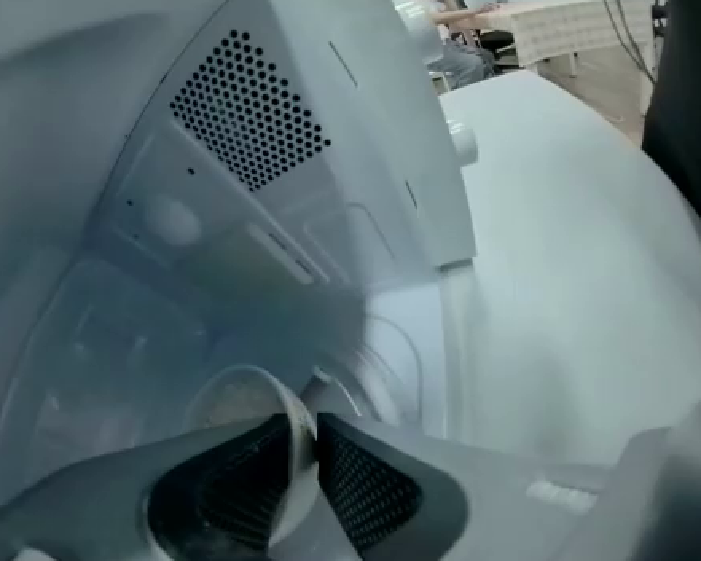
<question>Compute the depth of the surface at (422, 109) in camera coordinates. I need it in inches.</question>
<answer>4.5 inches, roughly.</answer>
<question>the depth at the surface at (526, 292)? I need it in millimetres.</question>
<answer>Somewhere near 175 millimetres.</answer>
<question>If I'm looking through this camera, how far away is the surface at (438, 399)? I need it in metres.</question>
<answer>Looks like 0.133 metres.</answer>
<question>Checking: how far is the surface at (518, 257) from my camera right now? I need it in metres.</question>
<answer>It's 0.195 metres away.</answer>
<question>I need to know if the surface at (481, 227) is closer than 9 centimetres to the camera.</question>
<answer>no</answer>
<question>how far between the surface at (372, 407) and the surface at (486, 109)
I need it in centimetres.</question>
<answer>47.8 centimetres</answer>
